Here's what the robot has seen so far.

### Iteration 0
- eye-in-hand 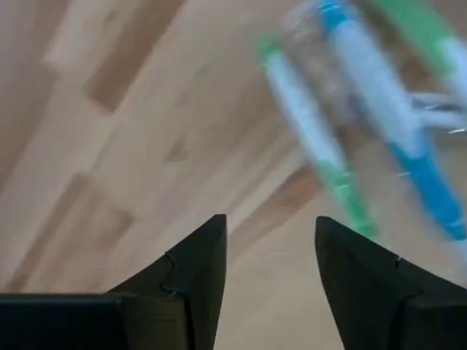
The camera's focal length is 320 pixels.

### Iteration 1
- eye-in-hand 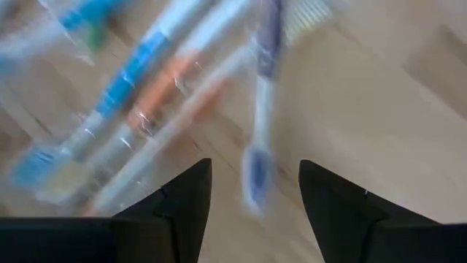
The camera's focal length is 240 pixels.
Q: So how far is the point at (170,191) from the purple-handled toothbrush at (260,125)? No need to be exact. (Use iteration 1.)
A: It's about 0.08 meters.
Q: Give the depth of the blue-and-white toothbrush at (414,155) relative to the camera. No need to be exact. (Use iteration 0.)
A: I'd say 0.14 meters.

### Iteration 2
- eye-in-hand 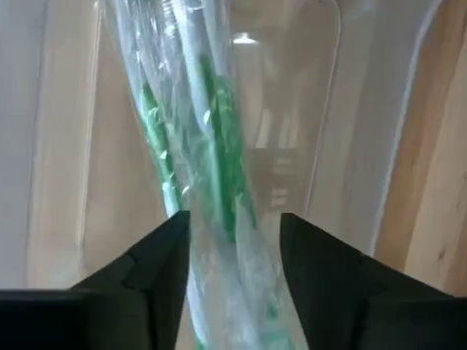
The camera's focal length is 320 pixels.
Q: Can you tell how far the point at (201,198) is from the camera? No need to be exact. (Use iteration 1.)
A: Depth: 0.09 meters.

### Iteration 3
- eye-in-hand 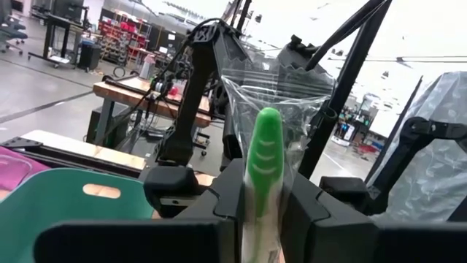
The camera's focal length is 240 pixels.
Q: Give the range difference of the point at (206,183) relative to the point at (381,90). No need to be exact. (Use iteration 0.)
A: Around 0.05 meters deeper.
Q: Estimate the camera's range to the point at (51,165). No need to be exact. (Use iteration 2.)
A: 0.16 meters or so.
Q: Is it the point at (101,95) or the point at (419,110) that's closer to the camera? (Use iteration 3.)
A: The point at (101,95) sits closer.
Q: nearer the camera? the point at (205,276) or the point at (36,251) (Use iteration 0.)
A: Closer: the point at (205,276)
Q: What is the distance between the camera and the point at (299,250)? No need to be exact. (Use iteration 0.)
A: Depth: 0.18 meters.
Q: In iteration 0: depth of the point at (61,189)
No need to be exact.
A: Estimated at 0.20 meters.
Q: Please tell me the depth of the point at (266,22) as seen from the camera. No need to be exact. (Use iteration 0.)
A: I'd estimate 0.15 meters.
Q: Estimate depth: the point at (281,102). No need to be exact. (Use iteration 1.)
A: The point at (281,102) sits about 0.14 meters away.
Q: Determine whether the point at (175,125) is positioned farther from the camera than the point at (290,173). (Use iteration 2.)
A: No.
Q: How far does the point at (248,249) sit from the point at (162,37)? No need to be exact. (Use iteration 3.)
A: Best guess: 5.32 meters.
